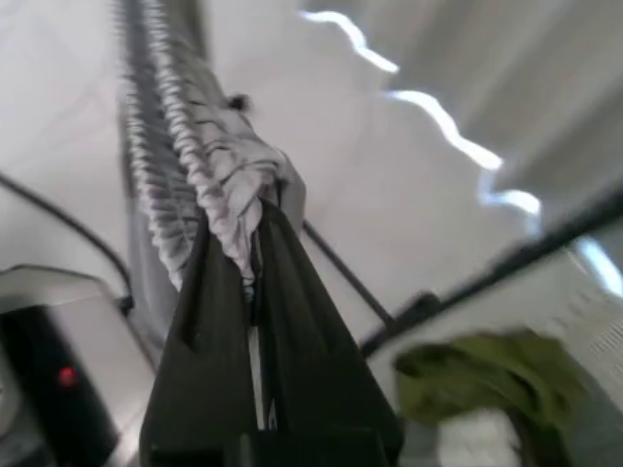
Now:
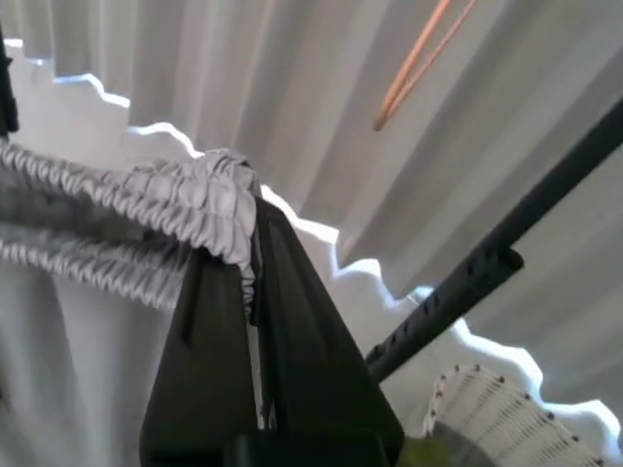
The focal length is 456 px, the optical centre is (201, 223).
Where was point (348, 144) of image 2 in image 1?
[547, 58]
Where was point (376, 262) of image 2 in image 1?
[535, 200]
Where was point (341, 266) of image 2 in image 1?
[495, 194]
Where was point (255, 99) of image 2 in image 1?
out of view
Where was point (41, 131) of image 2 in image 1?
[215, 5]
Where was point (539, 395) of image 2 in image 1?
out of view
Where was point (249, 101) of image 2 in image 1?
out of view
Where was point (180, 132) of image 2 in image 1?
[353, 26]
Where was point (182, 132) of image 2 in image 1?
[354, 26]
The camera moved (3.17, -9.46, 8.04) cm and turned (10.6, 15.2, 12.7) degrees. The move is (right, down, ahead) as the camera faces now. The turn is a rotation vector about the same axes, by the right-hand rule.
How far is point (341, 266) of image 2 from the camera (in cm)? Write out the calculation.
In image 1: (495, 194)
Lens distortion: small
Without the rotation = (495, 194) rotated by (-10.6, -15.2, -12.7) degrees = (343, 233)
Shift in y = 233 - 266 = -33 px
Pixels from centre = 233 - 223 = 10 px
Depth = (focal length · move down - pixels from centre · move ahead) / shift = (456 · (-9.46) - 10 · 8.04) / (-33) = (-4313.76 - 80.4) / (-33) = -4394.16 / (-33) = 133.2 cm
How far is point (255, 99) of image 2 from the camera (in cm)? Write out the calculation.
In image 1: out of view, so can't triangulate
Estimated depth ≈ 122.0 cm
